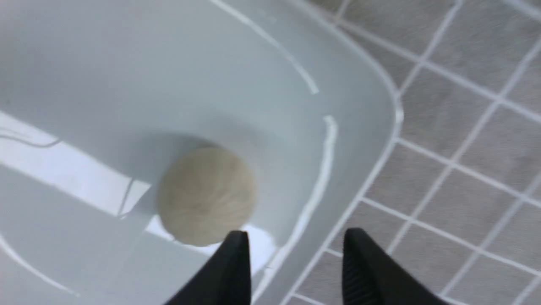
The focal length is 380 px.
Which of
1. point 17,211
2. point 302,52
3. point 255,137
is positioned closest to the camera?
point 302,52

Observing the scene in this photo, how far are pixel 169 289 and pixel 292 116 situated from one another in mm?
142

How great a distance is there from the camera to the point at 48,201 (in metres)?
0.236

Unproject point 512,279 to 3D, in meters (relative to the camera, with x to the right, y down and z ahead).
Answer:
(0.154, 0.079, 0.253)

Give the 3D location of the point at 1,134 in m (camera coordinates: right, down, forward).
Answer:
(-0.160, -0.015, 0.222)

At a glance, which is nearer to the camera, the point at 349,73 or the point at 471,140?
the point at 349,73

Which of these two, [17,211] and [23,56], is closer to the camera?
[23,56]

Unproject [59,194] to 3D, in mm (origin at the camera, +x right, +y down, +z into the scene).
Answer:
(-133, 21, 233)

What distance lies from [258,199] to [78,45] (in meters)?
0.127

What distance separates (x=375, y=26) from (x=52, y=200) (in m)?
0.213

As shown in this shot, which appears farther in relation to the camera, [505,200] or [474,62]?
[505,200]

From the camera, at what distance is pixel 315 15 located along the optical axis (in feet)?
0.595

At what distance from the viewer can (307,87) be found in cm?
20.4

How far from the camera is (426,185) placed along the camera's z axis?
0.762 feet

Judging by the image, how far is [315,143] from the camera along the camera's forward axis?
21.7 centimetres

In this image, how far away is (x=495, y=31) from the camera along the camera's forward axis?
197 millimetres

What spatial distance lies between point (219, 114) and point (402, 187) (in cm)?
11.7

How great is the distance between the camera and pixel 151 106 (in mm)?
208

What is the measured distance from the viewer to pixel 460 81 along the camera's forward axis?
20.8 cm

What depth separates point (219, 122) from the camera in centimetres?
21.2

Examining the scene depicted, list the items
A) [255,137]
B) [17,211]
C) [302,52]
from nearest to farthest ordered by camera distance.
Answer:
[302,52] < [255,137] < [17,211]

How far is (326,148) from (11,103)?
6.99 inches

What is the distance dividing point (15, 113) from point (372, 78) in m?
0.199
